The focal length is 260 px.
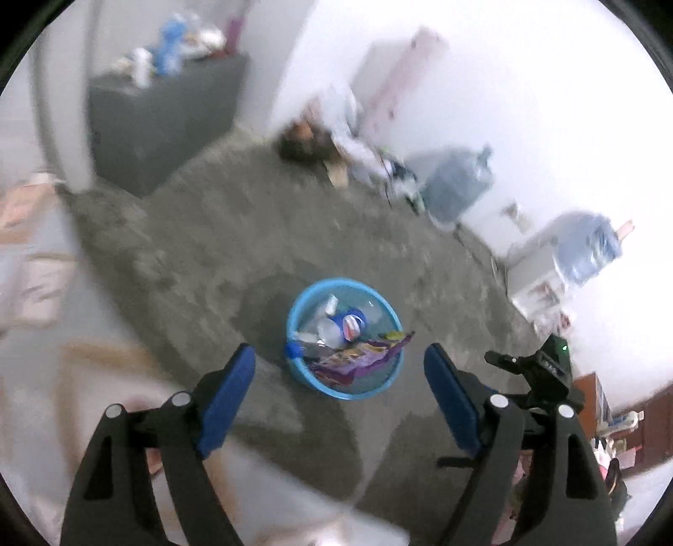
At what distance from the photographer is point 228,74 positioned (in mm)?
646

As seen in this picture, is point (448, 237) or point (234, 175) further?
point (448, 237)

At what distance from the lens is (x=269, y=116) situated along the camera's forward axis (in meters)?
0.935

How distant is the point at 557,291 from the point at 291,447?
4.694 feet

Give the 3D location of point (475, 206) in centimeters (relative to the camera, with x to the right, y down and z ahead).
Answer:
(79.3, -44.0, 127.3)

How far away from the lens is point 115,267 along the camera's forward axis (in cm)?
52.9

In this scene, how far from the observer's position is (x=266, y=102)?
0.890 metres

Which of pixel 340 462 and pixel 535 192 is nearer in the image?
pixel 340 462

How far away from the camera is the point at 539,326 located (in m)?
1.239

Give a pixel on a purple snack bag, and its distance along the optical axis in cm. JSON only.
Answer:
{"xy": [358, 359], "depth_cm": 49.3}

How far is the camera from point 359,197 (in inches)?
42.51

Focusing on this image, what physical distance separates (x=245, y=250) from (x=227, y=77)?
26.18 inches

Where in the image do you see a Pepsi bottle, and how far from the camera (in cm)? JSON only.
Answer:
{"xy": [347, 326], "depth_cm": 48.7}

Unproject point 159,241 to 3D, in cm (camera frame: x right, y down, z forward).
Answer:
(-51.5, -12.4, 62.7)

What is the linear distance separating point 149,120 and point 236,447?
88.0cm

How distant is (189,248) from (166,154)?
35.3 cm

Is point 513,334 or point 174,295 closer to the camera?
point 174,295

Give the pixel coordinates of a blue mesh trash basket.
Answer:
(381, 384)

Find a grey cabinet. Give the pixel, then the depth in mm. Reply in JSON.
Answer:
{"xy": [164, 122], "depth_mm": 541}

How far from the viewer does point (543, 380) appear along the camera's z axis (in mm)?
241

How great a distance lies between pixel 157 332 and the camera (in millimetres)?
521
